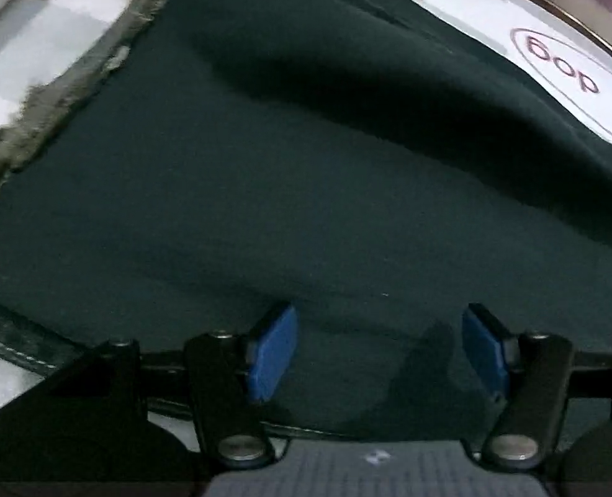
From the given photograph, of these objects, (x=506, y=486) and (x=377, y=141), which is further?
(x=377, y=141)

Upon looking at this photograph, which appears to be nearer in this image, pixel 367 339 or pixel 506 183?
pixel 367 339

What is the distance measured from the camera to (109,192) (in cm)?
16.3

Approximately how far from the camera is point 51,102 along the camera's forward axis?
169 millimetres

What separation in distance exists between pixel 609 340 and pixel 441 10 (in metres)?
0.248

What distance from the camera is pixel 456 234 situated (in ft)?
0.664

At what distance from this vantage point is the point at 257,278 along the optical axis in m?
0.170

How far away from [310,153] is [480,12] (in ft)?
0.740

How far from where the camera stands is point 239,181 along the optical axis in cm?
18.2

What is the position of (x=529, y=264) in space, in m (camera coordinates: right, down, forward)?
(0.107, 0.009, 0.207)

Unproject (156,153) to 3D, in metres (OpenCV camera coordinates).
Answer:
(-0.060, -0.036, 0.176)

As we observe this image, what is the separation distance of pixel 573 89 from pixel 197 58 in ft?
0.959

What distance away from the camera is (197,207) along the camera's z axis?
172 millimetres

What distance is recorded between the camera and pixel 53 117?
0.540ft

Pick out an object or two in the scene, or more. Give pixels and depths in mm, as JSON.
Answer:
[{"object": "patterned bed sheet", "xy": [59, 21], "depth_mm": 198}]

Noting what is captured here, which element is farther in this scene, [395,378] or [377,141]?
[377,141]

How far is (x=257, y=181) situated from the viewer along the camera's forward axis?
184 millimetres

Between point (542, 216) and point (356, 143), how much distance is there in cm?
10.7
